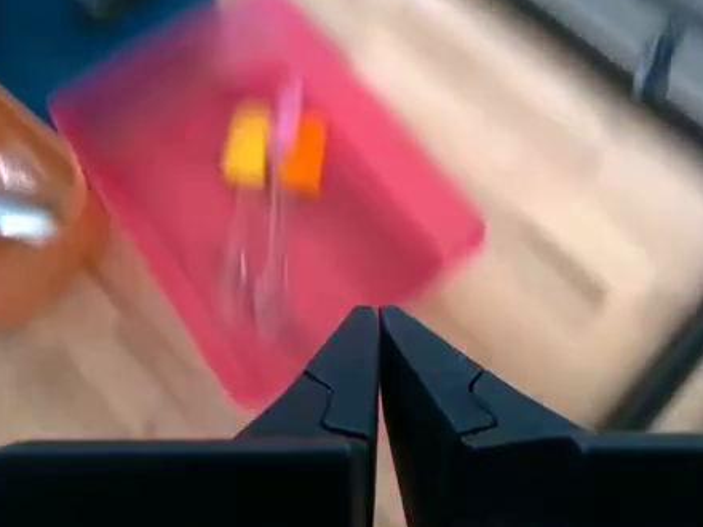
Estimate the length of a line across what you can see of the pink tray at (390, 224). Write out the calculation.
True span ~ 20.9 cm
Edge pixels: (146, 261), (372, 97)
Span in pixels = sqrt((372 - 146)**2 + (261 - 97)**2) = 279 px
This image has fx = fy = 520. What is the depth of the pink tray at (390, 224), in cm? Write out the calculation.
Depth = focal length * true span / span in pixels = 520 * 20.9 / 279 = 39.0 cm
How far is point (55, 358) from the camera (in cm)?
36.3
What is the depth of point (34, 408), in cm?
35.3
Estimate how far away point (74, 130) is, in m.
0.402
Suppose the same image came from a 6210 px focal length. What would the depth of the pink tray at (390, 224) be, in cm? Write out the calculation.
Depth = focal length * true span / span in pixels = 6210 * 20.9 / 279 = 465.2 cm
